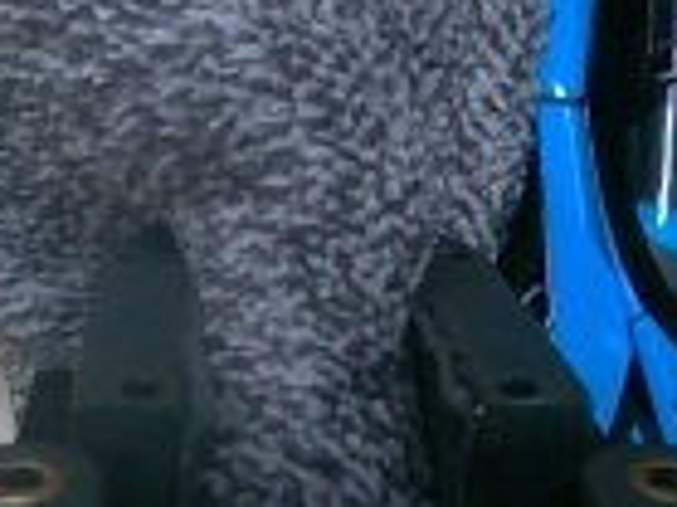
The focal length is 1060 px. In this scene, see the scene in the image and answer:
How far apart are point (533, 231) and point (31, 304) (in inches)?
2.39

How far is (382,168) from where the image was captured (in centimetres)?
8.6

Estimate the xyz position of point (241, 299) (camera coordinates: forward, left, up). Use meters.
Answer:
(0.080, 0.008, -0.003)

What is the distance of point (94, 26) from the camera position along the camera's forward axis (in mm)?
83

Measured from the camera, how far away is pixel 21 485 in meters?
0.066

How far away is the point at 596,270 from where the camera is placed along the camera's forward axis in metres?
0.124

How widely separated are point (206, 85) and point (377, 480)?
3.3 centimetres

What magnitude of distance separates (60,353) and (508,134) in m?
0.044

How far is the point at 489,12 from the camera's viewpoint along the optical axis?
3.78 inches

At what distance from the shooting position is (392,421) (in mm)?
81

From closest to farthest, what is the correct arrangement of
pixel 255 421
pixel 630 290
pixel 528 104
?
pixel 255 421
pixel 528 104
pixel 630 290

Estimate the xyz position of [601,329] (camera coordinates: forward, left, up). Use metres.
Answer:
(0.122, -0.028, -0.008)

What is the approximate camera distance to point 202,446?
0.073m

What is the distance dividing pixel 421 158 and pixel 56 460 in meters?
0.039

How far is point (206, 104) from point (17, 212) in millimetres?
20

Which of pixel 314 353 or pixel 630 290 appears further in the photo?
pixel 630 290

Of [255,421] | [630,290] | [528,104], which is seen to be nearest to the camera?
[255,421]

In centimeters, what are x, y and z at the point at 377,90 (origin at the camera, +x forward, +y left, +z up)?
(8.6, -0.3, 1.3)

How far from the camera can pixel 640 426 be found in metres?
0.120

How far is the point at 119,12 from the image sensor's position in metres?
0.083

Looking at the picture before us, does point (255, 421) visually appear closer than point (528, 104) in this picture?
Yes

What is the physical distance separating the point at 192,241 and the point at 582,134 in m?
0.061
